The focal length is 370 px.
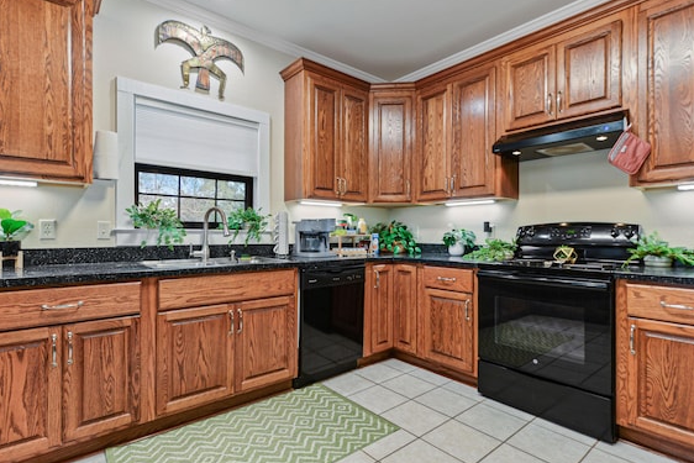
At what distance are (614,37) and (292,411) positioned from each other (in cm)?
311

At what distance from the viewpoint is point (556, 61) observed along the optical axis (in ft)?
8.40

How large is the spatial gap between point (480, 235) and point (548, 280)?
1151mm

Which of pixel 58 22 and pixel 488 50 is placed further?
pixel 488 50

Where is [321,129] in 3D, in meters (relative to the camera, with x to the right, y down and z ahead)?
(-0.21, -0.88, 3.20)

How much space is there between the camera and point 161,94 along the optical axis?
8.54 feet

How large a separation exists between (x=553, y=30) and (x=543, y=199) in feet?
3.97

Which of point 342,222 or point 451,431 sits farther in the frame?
point 342,222

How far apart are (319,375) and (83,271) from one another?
167 cm

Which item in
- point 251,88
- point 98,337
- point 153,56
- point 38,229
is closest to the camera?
point 98,337

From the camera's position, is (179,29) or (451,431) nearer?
(451,431)

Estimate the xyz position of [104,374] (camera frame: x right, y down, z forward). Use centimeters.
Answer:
(-121, 72, 187)

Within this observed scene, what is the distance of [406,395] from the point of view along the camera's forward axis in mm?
2537

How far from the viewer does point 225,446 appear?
1940 mm

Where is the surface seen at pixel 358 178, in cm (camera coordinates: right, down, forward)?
(12, -50, 348)

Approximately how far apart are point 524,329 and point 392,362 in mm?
1248

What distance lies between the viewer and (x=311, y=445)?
6.38 feet

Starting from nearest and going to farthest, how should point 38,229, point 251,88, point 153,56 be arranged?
1. point 38,229
2. point 153,56
3. point 251,88

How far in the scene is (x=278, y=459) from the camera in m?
1.82

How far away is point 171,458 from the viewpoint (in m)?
1.83

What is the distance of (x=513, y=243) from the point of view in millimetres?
3019

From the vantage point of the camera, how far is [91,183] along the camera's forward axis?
2.21 m

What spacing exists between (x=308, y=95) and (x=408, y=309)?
1.98 metres
